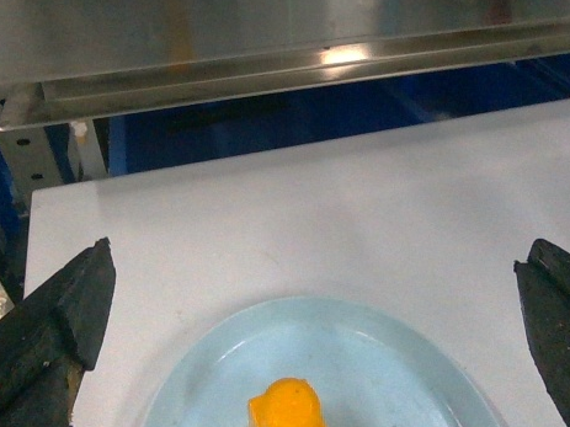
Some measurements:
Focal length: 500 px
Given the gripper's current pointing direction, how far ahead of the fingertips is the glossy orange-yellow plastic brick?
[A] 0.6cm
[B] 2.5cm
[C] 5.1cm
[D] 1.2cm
C
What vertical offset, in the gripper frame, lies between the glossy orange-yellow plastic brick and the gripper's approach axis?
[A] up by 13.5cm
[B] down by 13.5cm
B
